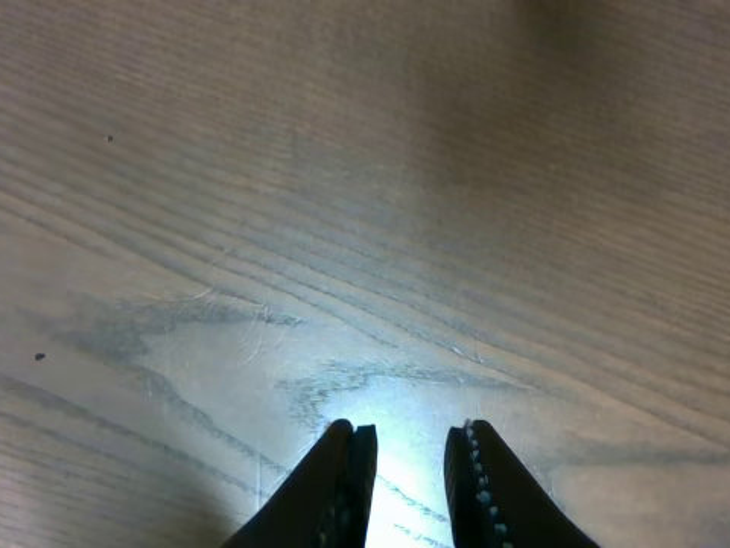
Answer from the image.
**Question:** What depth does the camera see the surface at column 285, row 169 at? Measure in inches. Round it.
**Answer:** 9 in.

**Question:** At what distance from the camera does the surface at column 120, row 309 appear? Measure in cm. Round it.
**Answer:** 23 cm.

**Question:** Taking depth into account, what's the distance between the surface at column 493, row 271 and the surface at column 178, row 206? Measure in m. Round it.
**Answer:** 0.14 m.

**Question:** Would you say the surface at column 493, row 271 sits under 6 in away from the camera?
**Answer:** Nope.

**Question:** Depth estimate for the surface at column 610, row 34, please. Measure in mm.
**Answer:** 199 mm.

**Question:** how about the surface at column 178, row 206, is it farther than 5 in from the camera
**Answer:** Yep.

